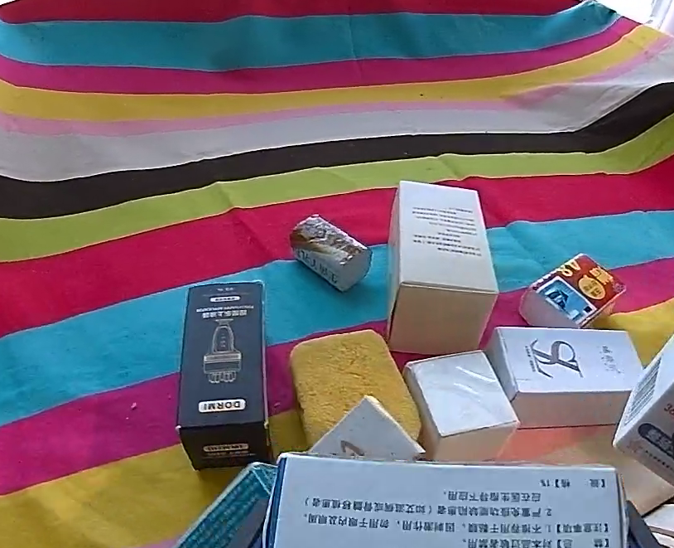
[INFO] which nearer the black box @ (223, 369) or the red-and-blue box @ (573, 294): the black box
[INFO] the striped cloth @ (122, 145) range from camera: 42.3 centimeters
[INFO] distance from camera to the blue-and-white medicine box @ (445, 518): 8.8 centimeters
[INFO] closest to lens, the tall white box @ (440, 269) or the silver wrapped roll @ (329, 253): the tall white box
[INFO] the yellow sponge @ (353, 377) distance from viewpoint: 22.6 centimeters
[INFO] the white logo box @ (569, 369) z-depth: 23.0 centimeters
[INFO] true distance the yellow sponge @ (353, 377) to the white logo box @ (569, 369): 10.7 centimeters
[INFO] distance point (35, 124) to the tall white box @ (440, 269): 38.9 centimeters
